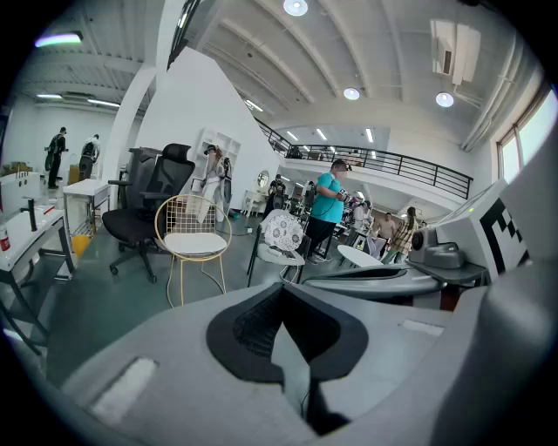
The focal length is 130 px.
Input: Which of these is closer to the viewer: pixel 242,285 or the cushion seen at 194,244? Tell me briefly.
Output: That's the cushion seen at 194,244.
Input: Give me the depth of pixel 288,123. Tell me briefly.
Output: Somewhere near 519 cm.
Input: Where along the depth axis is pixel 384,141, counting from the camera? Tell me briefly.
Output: Roughly 370 cm from the viewpoint.
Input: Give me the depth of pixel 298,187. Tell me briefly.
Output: Somewhere near 625 cm.
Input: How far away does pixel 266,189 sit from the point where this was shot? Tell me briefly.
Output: The camera is 414 cm from pixel 266,189.
